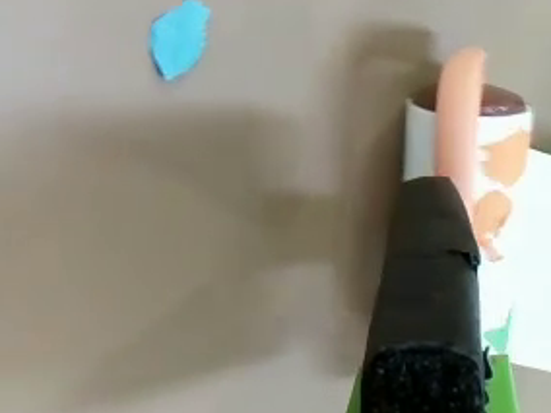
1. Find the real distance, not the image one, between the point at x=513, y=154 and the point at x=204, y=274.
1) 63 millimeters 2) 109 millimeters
2) 109 millimeters
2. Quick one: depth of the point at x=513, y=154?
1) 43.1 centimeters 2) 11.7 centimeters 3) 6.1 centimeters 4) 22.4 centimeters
4) 22.4 centimeters
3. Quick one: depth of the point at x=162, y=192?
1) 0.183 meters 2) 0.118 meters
1) 0.183 meters
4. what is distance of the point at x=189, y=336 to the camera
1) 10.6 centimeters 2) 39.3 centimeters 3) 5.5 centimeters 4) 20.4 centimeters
4) 20.4 centimeters
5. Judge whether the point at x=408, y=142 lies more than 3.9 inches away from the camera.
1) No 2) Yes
2) Yes
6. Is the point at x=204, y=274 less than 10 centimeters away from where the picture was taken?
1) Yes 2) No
2) No
